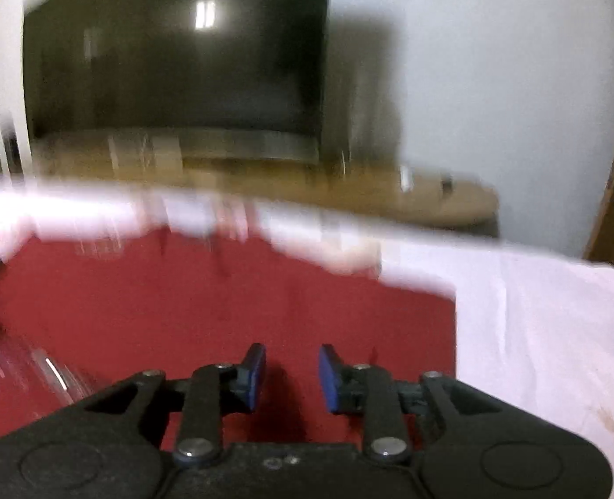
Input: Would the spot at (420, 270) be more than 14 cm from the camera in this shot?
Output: Yes
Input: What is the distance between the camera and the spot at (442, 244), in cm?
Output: 33.5 cm
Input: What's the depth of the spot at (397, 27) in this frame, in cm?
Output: 78.3 cm
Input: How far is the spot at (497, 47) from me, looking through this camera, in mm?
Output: 727 mm
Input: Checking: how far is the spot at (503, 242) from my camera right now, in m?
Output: 1.021 m
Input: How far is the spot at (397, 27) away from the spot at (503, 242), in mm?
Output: 797 mm
